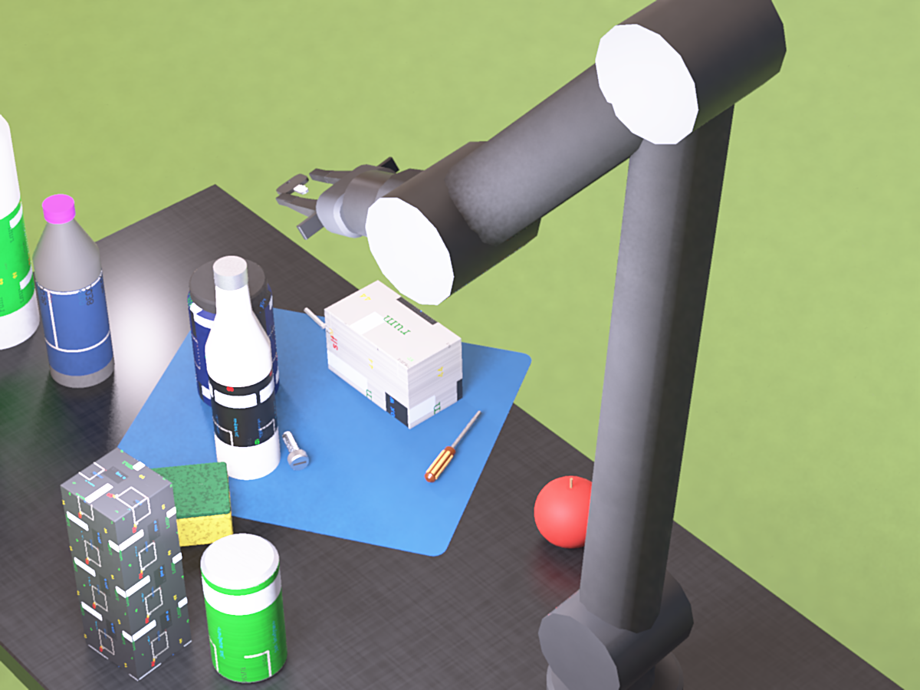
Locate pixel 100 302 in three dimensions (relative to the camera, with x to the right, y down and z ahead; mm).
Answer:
(-350, -41, 2497)

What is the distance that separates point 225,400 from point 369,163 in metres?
1.616

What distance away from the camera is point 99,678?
2235 millimetres

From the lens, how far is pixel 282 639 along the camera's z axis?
2.219 meters

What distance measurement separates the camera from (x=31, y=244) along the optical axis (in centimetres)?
380.9

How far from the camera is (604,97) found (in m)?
1.752

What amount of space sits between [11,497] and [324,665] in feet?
1.237

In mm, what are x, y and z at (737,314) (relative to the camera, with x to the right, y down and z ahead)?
(394, -43, 3644)

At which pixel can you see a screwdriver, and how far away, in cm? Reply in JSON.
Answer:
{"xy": [447, 454], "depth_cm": 243.4}

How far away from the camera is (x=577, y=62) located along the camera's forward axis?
416.0cm

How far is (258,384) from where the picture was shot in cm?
236.4

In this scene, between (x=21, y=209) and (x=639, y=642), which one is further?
(x=21, y=209)

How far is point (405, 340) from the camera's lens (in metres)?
2.464

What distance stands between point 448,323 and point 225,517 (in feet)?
4.354

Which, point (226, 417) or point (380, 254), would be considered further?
point (226, 417)

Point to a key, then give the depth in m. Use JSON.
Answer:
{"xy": [294, 185], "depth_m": 2.155}

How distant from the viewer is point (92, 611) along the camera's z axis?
2226 millimetres

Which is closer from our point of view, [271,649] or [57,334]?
[271,649]

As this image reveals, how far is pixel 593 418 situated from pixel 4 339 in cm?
110.2
